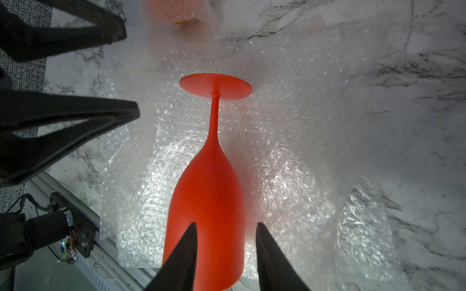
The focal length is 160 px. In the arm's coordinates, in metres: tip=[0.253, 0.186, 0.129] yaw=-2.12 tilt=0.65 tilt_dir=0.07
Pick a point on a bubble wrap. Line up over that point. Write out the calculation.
Bubble wrap: at (288, 129)
Spot straight below the gripper: (266, 190)
Gap right in the picture ≈ 0.028 m
Gap up in the picture ≈ 0.070 m
Picture right, in the arm's axes = (cos(yaw), sin(yaw)) = (cos(-2.12), sin(-2.12)) = (-0.522, -0.853)
Picture up, in the arm's axes = (-sin(yaw), cos(yaw)) = (0.853, -0.522)
Move = gap right * picture right + gap up * picture up = 0.028 * (-0.522, -0.853) + 0.070 * (0.853, -0.522) = (0.045, -0.060) m
New position = tip + move = (0.253, 0.186) + (0.045, -0.060) = (0.298, 0.126) m
Distance to move = sqrt(0.045^2 + (-0.060)^2) = 0.075 m
Lined up before the move (within 0.02 m)? 0.075 >= 0.02, so no
